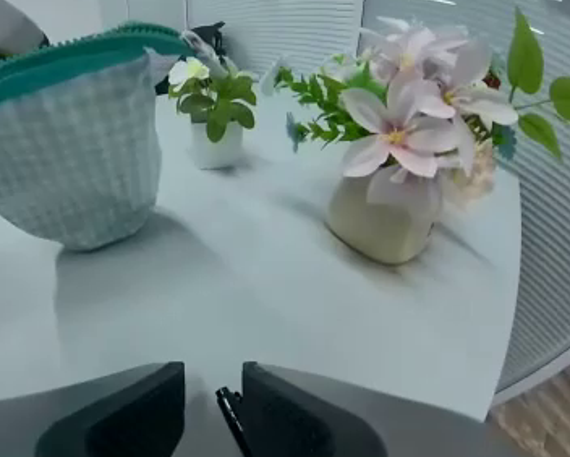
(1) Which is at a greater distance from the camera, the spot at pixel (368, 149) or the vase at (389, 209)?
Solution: vase at (389, 209)
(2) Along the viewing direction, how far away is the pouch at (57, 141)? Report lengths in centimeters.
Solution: 8.7
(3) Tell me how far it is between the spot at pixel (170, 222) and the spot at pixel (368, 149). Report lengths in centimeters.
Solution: 18.2
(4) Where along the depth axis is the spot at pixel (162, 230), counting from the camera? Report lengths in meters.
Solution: 0.211
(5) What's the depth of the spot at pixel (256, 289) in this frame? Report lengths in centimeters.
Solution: 18.0
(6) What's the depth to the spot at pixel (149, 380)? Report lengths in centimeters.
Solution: 7.4
